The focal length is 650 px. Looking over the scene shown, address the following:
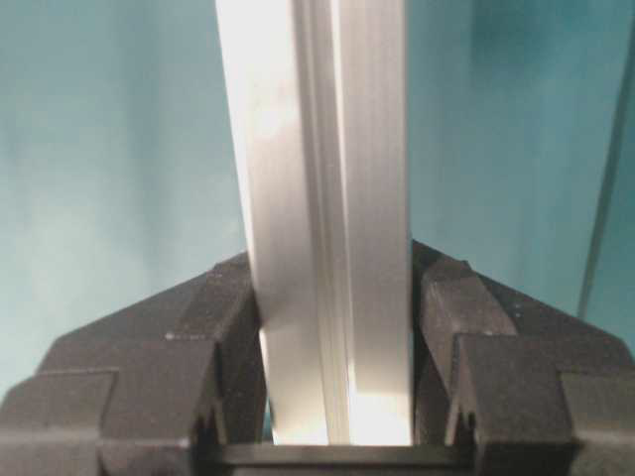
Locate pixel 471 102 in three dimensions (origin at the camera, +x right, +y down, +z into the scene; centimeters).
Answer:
(8.3, -7.6, 33.8)

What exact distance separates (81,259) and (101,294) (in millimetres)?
25

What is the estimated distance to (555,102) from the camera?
335mm

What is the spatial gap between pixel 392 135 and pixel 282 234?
26 mm

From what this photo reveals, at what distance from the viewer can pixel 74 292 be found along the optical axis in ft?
1.31

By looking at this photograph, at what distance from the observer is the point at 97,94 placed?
1.142 ft

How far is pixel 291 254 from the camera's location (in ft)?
0.39

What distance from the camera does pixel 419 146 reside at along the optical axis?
0.35 metres

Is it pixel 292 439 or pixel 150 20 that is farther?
pixel 150 20

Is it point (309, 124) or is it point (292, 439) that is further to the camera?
point (292, 439)

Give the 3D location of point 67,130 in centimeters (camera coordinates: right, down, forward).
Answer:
(-13.6, -6.5, 35.7)

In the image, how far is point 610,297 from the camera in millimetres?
377

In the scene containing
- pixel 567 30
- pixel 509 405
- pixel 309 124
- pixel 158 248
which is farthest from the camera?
pixel 158 248

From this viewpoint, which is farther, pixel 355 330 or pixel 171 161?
pixel 171 161

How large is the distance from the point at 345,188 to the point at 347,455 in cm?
5.3

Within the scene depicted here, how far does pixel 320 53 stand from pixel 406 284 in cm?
4.4

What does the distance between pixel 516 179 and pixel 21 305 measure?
0.31 metres

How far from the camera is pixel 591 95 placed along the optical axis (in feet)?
1.09

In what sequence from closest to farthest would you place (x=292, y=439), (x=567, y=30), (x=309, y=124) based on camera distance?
(x=309, y=124), (x=292, y=439), (x=567, y=30)

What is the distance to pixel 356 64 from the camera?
0.11 m

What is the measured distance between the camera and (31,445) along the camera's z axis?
7.1cm

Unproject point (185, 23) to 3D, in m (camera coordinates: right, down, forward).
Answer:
(-0.066, -0.115, 0.330)

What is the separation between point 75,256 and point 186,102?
12.0 cm
